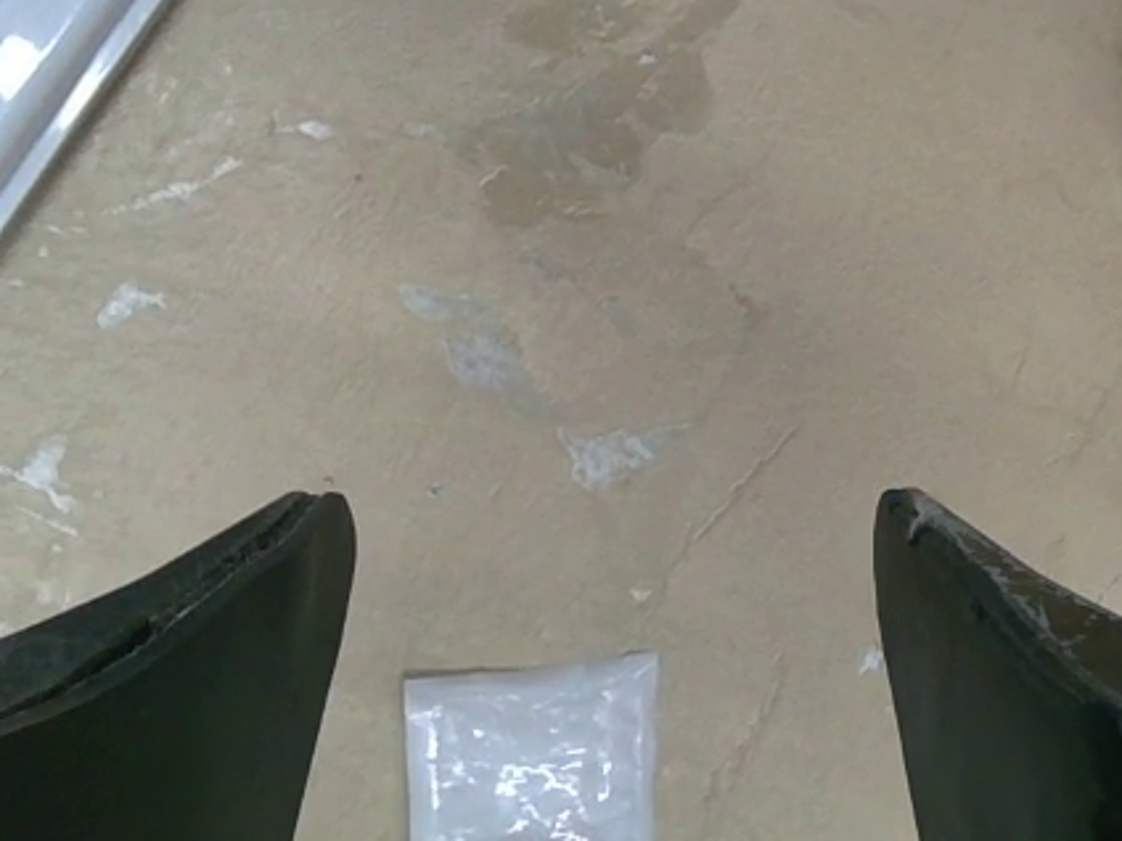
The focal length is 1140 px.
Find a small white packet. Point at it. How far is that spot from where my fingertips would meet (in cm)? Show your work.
Where the fingertips would meet: pixel (608, 518), depth: about 14.8 cm
Small white packet: pixel (535, 805), depth: about 26.4 cm
Ahead = object depth - fingertip depth = 26.4 - 14.8 = 11.6 cm
Right of the fingertips: about -2.3 cm
Down from the fingertips: about 8.7 cm
Total distance = sqrt(ahead^2 + right^2 + down^2) = sqrt(11.6^2 + (-2.3)^2 + 8.7^2) = 14.7 cm
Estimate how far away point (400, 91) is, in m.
0.24
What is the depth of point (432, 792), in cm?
25.8
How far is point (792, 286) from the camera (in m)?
0.27
